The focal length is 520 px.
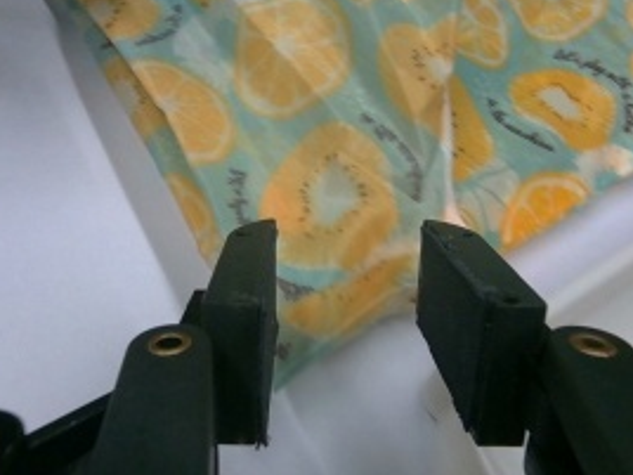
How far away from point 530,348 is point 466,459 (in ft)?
0.299

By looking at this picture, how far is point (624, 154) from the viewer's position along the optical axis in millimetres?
225

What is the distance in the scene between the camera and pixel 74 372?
5.81 inches

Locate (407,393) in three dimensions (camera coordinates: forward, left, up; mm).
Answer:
(160, -28, -48)

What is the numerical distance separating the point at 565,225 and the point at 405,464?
119 millimetres

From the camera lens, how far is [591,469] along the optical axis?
0.182 feet

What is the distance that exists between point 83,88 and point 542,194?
19.6cm

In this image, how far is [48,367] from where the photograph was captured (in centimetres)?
14.7

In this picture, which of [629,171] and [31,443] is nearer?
[31,443]

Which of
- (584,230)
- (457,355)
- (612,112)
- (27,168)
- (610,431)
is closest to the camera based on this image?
(610,431)

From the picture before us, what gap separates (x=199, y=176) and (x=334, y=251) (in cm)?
4.8

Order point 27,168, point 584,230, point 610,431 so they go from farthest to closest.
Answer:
point 584,230
point 27,168
point 610,431

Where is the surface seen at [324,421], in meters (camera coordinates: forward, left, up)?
(0.151, -0.002, -0.054)

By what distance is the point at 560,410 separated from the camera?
64 mm

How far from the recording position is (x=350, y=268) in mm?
144

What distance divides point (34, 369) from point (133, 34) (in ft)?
0.406

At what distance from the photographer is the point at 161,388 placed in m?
0.061

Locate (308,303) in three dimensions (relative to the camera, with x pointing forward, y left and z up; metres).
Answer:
(0.139, 0.002, -0.018)

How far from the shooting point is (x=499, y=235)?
0.635 ft

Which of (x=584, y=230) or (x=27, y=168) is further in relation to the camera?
(x=584, y=230)

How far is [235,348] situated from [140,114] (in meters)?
0.135

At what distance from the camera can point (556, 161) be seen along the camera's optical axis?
0.711 ft

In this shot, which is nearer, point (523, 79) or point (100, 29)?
point (100, 29)
